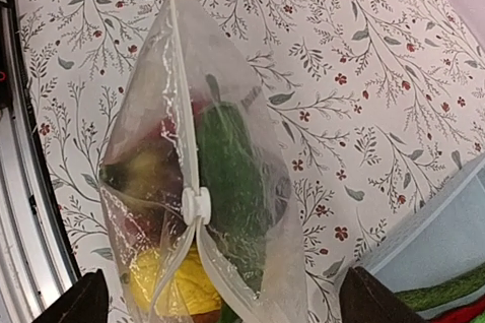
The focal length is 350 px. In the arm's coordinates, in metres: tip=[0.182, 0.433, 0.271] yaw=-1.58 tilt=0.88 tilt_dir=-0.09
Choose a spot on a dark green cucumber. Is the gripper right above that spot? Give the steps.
Dark green cucumber: pixel (424, 298)
Going straight down, the gripper lands at: (202, 271)
Offset right in the image ≈ 0.242 m
Offset up in the image ≈ -0.057 m
Image right, in the arm's axes = (cos(yaw), sin(yaw)) = (cos(-1.58), sin(-1.58)) = (-0.009, -1.000)
Image up, in the arm's axes = (-sin(yaw), cos(yaw)) = (1.000, -0.009)
Move = offset right × image right + offset up × image up = 0.242 × (-0.009, -1.000) + (-0.057) × (1.000, -0.009) = (-0.059, -0.241) m
Target = tip + move = (0.182, 0.433) + (-0.059, -0.241) = (0.123, 0.192) m
Length of the move = √((-0.059)² + (-0.241)²) = 0.248 m
Lined up (within 0.02 m)? 0.248 ≥ 0.02, so no
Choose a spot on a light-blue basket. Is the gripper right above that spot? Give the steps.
Light-blue basket: pixel (476, 221)
Going straight down, the gripper lands at: (202, 271)
Offset right in the image ≈ 0.366 m
Offset up in the image ≈ 0.019 m
Image right, in the arm's axes = (cos(yaw), sin(yaw)) = (cos(-1.58), sin(-1.58)) = (-0.009, -1.000)
Image up, in the arm's axes = (-sin(yaw), cos(yaw)) = (1.000, -0.009)
Move = offset right × image right + offset up × image up = 0.366 × (-0.009, -1.000) + 0.019 × (1.000, -0.009) = (0.016, -0.366) m
Target = tip + move = (0.182, 0.433) + (0.016, -0.366) = (0.198, 0.067) m
Length of the move = √(0.016² + (-0.366)²) = 0.366 m
Lined up (within 0.02 m)? 0.366 ≥ 0.02, so no
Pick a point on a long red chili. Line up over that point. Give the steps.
Long red chili: pixel (456, 317)
Going straight down, the gripper lands at: (202, 271)
Offset right in the image ≈ 0.298 m
Offset up in the image ≈ -0.095 m
Image right, in the arm's axes = (cos(yaw), sin(yaw)) = (cos(-1.58), sin(-1.58)) = (-0.009, -1.000)
Image up, in the arm's axes = (-sin(yaw), cos(yaw)) = (1.000, -0.009)
Move = offset right × image right + offset up × image up = 0.298 × (-0.009, -1.000) + (-0.095) × (1.000, -0.009) = (-0.098, -0.297) m
Target = tip + move = (0.182, 0.433) + (-0.098, -0.297) = (0.084, 0.136) m
Length of the move = √((-0.098)² + (-0.297)²) = 0.313 m
Already lined up (within 0.02 m)? 0.313 ≥ 0.02, so no
